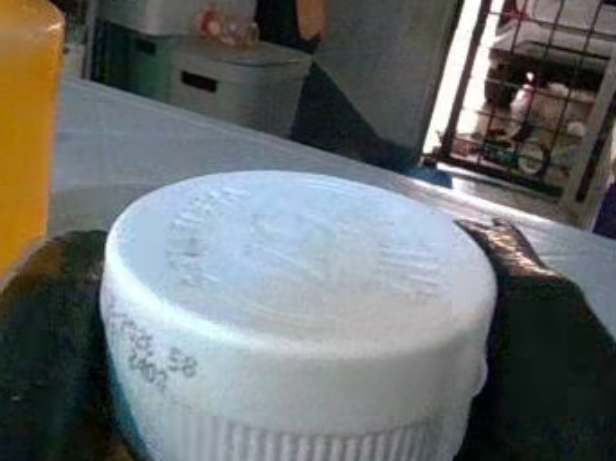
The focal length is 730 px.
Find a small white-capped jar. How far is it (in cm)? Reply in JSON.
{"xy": [296, 321], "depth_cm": 5.9}
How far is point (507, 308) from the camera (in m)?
0.069
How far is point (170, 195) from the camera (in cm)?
8.2
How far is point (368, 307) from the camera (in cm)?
6.1
